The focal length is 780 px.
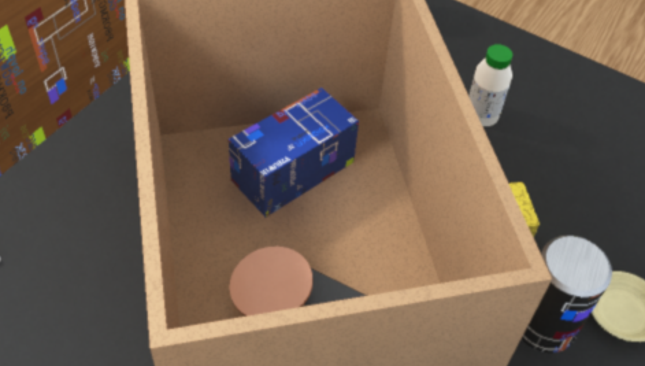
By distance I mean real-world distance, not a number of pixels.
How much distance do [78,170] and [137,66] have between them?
248 millimetres

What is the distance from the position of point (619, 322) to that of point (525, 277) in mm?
285

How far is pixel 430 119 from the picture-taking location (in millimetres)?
789

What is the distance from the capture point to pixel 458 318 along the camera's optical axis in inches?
24.07

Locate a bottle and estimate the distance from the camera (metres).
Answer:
[492, 84], 0.926 metres

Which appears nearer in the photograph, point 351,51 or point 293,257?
point 293,257

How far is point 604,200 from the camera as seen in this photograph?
0.92 m

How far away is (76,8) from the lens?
119.9 centimetres

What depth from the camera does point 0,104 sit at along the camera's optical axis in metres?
1.16

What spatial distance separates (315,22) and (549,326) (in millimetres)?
402

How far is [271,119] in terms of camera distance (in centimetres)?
86.8

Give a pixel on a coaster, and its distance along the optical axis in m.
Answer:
(270, 281), 0.814 m

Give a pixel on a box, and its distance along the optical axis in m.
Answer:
(292, 151), 0.842 m

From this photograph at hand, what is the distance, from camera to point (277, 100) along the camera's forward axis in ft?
3.08

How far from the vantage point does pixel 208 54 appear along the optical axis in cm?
85.8

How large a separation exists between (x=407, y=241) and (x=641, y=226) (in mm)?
279

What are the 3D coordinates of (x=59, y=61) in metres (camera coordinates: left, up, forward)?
(0.416, 0.193, 1.226)

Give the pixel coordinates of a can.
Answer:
(567, 292)

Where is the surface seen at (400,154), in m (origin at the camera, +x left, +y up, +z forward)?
(-0.093, 0.034, 0.920)
